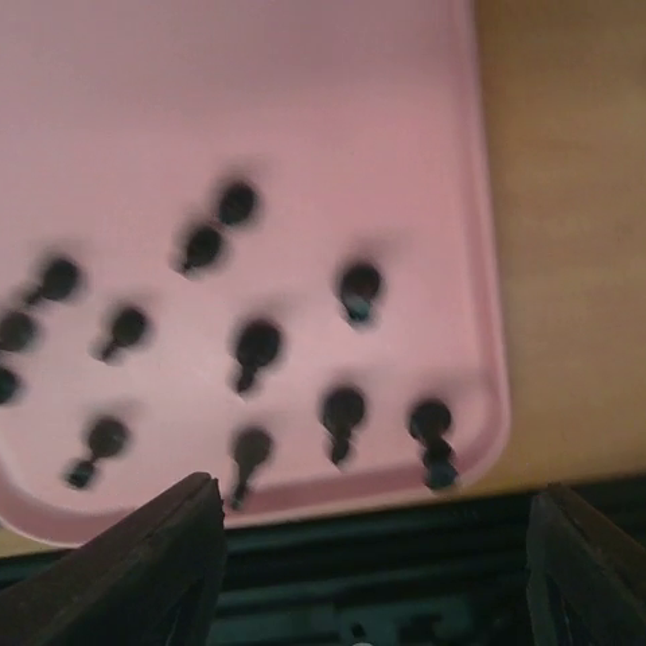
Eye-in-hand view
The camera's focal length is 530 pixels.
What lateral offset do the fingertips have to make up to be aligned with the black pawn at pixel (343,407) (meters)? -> left by 0.016 meters
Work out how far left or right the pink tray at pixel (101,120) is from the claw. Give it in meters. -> left by 0.092 meters
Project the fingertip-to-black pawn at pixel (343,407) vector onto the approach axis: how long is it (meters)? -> 0.101 meters
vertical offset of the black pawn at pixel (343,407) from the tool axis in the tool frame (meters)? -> down by 0.048 meters
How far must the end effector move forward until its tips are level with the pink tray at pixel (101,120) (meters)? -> 0.107 meters
